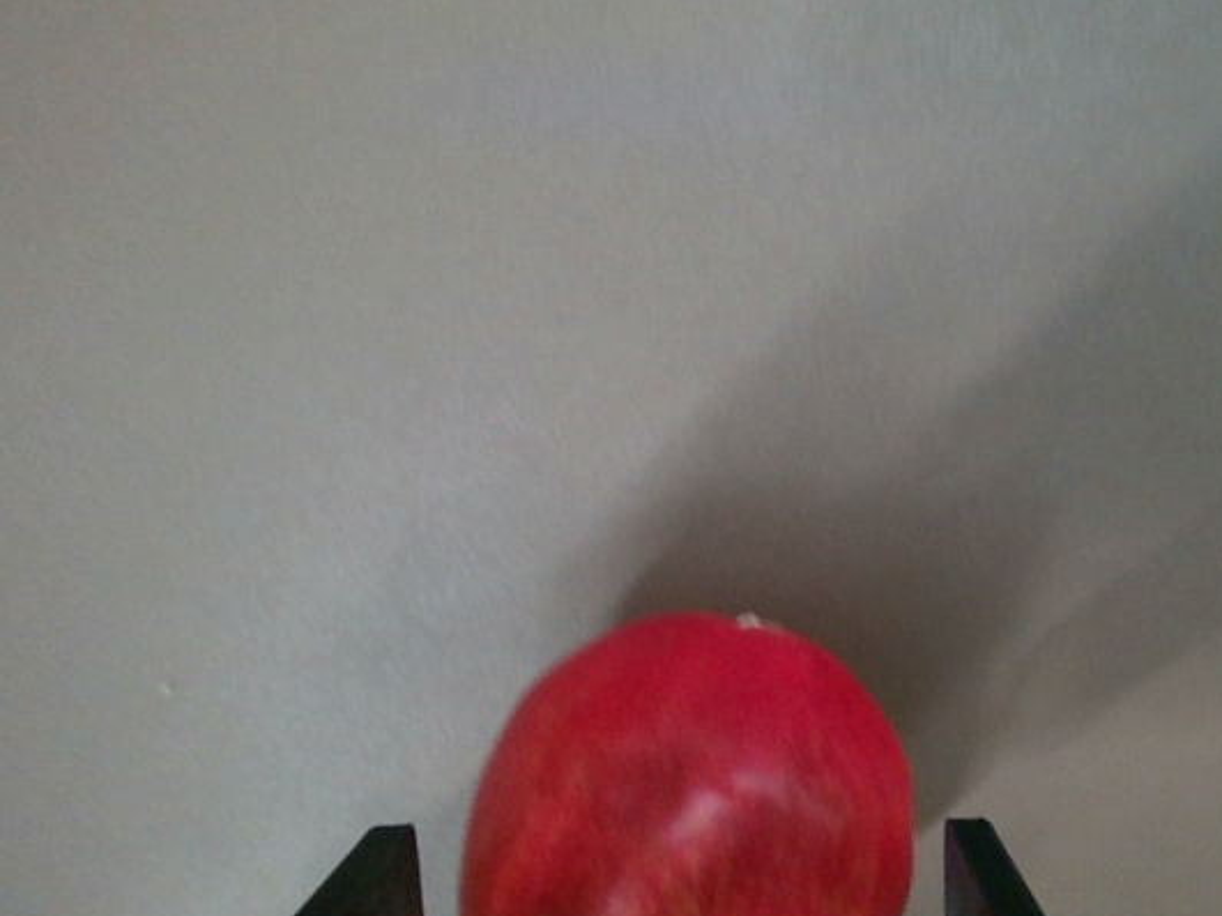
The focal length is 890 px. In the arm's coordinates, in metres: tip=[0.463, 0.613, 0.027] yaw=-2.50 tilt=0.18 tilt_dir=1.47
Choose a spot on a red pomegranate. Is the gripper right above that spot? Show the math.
Red pomegranate: at (686, 829)
Where the gripper would land: (683, 836)
Gap right in the picture ≈ 0.007 m
Gap up in the picture ≈ 0.024 m
Picture right, in the arm's axes = (cos(yaw), sin(yaw)) = (cos(-2.50), sin(-2.50)) = (-0.801, -0.598)
Picture up, in the arm's axes = (-sin(yaw), cos(yaw)) = (0.598, -0.801)
Move = gap right · picture right + gap up · picture up = 0.007 · (-0.801, -0.598) + 0.024 · (0.598, -0.801) = (0.009, -0.023) m
Goal = tip + move = (0.463, 0.613) + (0.009, -0.023) = (0.472, 0.590) m
Length of the move = √(0.009² + (-0.023)²) = 0.025 m
Lined up (within 0.02 m)? 0.025 ≥ 0.02, so no
